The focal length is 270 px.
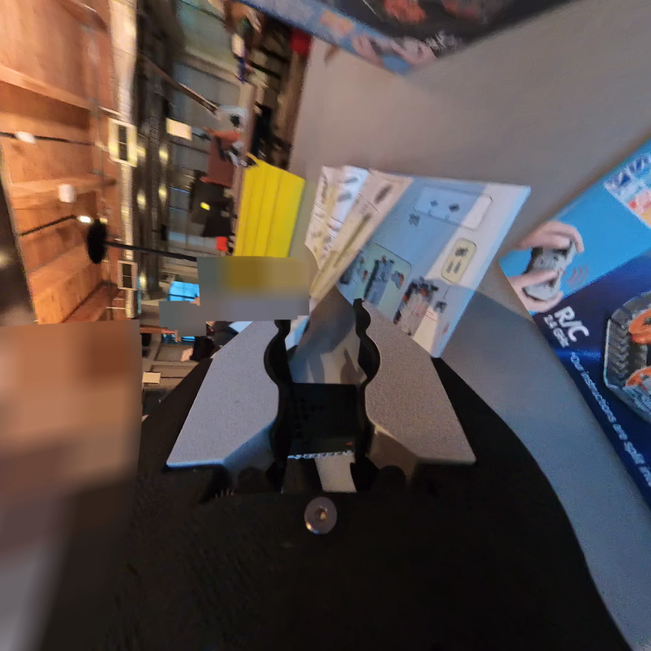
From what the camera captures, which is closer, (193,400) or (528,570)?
(528,570)

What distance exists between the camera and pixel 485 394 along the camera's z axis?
147mm

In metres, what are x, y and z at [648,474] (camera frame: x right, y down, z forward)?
(0.105, 0.048, 0.089)

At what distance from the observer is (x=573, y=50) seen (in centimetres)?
12.4

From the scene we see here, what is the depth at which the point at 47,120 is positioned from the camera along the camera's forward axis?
4144mm

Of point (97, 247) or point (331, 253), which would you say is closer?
point (331, 253)

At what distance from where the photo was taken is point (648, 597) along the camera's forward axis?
0.290 feet

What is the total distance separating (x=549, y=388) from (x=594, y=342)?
26 millimetres

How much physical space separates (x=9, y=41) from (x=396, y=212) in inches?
234.92

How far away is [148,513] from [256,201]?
1.793ft

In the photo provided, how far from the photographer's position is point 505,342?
140 mm

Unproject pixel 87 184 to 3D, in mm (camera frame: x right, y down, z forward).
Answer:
(-4117, -2435, 4721)

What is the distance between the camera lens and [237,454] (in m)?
0.065

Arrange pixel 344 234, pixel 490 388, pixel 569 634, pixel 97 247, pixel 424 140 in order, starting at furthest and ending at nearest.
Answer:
pixel 97 247 > pixel 344 234 > pixel 424 140 > pixel 490 388 > pixel 569 634

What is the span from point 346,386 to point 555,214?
0.200 meters

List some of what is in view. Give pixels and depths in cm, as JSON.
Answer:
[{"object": "black block", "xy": [324, 419], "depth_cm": 23.6}]

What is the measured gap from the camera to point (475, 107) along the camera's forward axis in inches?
6.77

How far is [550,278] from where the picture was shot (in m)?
0.119
